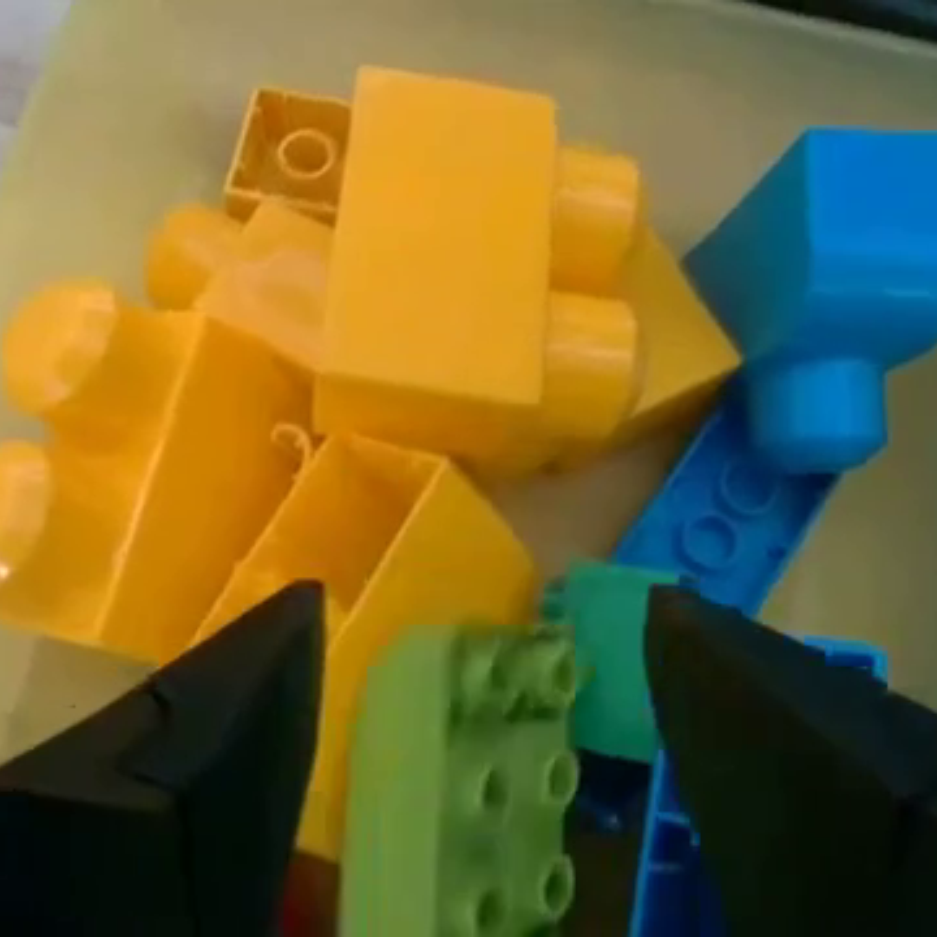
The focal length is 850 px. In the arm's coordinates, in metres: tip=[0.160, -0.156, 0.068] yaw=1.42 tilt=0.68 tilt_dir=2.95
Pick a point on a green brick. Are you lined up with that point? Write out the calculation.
Green brick: pixel (461, 756)
Where the gripper would land if lowered vertically: (475, 639)
Gap right in the image ≈ -0.002 m
Gap up in the image ≈ -0.018 m
Image right, in the arm's axes = (cos(yaw), sin(yaw)) = (cos(1.42), sin(1.42)) = (0.150, 0.989)
Image up, in the arm's axes = (-sin(yaw), cos(yaw)) = (-0.989, 0.150)
Move = gap right × image right + gap up × image up = -0.002 × (0.150, 0.989) + (-0.018) × (-0.989, 0.150) = (0.018, -0.005) m
Target = tip + move = (0.160, -0.156) + (0.018, -0.005) = (0.178, -0.161) m
Distance to move = √(0.018² + (-0.005)²) = 0.019 m
Lined up (within 0.02 m)? 0.019 < 0.02, so yes
